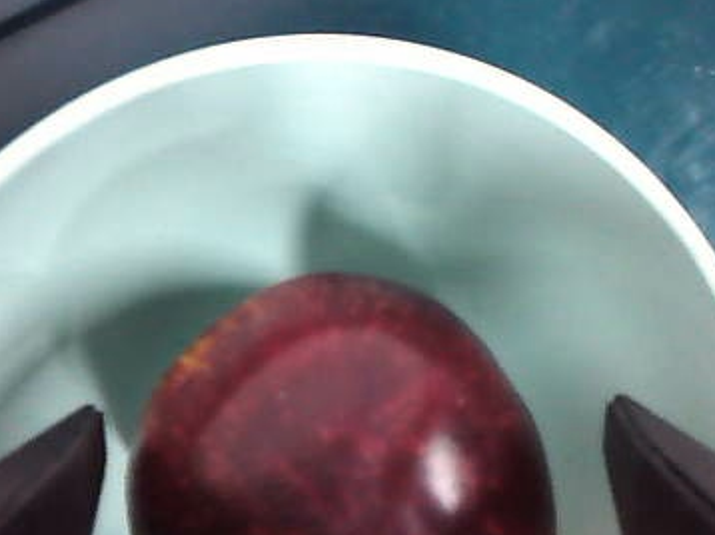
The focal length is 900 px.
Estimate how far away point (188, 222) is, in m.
0.147
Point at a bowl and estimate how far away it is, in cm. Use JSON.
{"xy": [220, 172], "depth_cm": 14.0}
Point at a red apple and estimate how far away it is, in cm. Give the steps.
Pixel: (346, 518)
Edge pixels: (130, 480), (548, 480)
Size in the image = 548 - 130 = 418 px
Physical size: about 5.1 cm
Distance from the camera = focal length * physical size / size in the image = 900 * 5.1 / 418 = 11.0 cm
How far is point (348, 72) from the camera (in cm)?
12.3
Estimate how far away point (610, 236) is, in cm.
13.6
